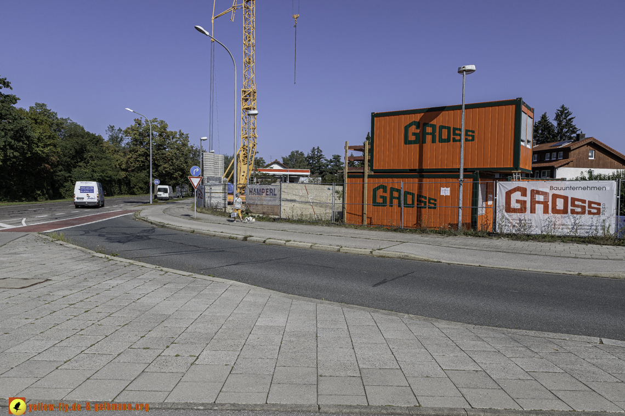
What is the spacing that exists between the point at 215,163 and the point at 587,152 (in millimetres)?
47744

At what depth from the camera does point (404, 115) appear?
17.3m

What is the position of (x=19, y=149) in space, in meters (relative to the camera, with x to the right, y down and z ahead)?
(-29.41, -5.91, 38.94)

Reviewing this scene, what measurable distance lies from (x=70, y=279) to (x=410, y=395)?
6.50 metres

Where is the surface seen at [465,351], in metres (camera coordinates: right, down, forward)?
(1.61, 1.52, 4.10)

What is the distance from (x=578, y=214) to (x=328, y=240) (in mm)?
8507

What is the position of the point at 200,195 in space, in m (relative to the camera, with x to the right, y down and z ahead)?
(-9.55, -1.06, 33.22)

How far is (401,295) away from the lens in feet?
21.7

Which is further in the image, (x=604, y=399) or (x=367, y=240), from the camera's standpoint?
(x=367, y=240)

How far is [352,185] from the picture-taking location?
18141 mm

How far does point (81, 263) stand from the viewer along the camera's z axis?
28.7 feet

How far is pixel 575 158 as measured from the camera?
49.2 metres

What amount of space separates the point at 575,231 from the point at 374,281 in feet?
31.0

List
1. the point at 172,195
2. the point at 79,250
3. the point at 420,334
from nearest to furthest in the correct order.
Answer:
the point at 420,334 → the point at 79,250 → the point at 172,195

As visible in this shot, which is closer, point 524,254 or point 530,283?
point 530,283

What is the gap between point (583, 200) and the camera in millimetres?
13133

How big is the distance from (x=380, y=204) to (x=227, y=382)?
14.6m

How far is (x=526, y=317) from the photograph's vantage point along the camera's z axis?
5.59 m

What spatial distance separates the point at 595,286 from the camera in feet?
24.9

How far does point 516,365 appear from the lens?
378cm

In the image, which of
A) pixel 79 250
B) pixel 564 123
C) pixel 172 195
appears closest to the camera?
pixel 79 250

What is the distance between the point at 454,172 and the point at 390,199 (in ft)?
9.48

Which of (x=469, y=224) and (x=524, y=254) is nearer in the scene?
(x=524, y=254)
